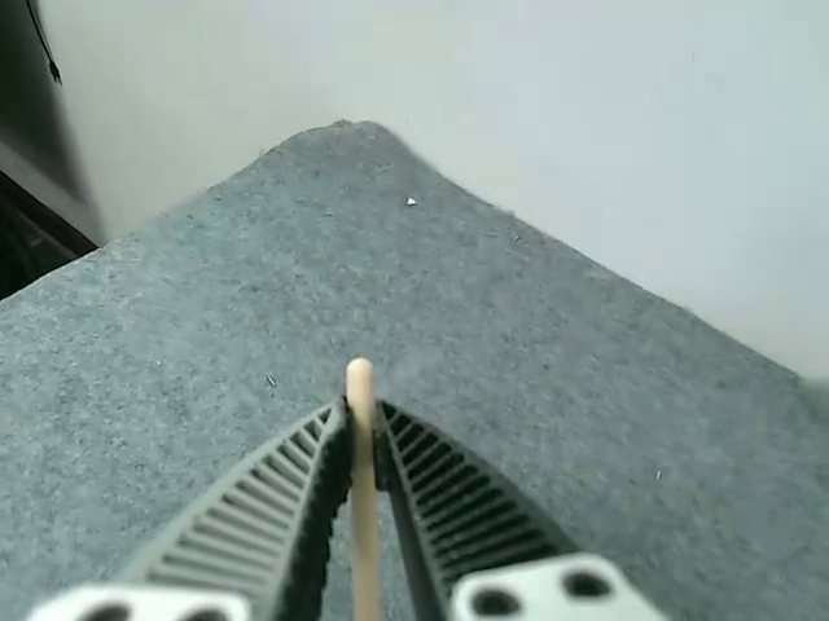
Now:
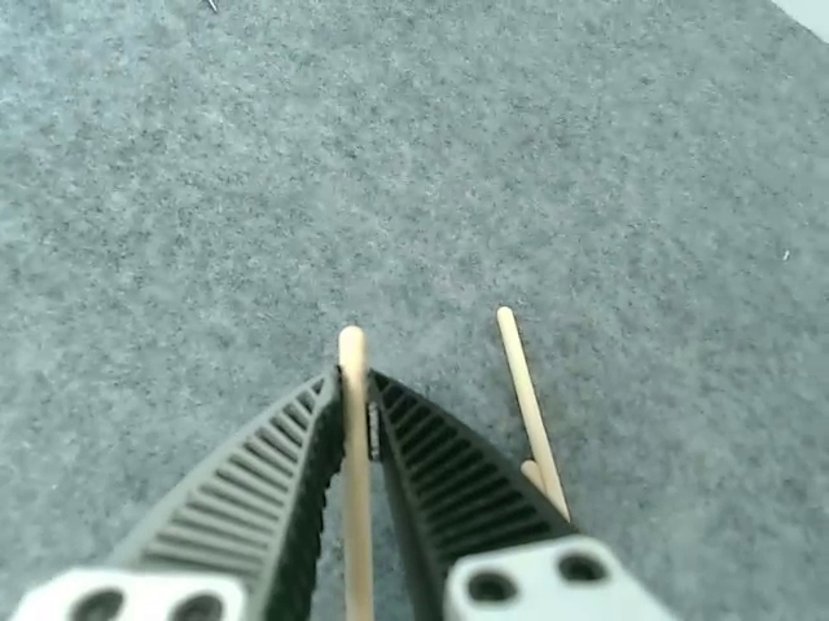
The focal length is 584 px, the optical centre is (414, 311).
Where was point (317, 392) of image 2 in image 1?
on the gripper
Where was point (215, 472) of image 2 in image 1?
on the gripper
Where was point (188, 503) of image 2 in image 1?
on the gripper
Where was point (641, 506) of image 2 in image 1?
out of view
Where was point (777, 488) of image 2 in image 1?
out of view
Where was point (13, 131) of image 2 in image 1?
[174, 485]
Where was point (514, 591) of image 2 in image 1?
on the gripper
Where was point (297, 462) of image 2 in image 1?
on the gripper
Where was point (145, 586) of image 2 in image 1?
on the gripper
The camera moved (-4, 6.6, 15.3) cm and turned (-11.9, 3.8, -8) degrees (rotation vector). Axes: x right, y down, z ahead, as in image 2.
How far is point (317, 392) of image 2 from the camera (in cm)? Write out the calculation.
Match in image 1: it moves with the camera, so can't triangulate
Depth ≈ 12.0 cm
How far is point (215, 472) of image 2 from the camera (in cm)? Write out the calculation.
Match in image 1: it moves with the camera, so can't triangulate
Depth ≈ 9.4 cm
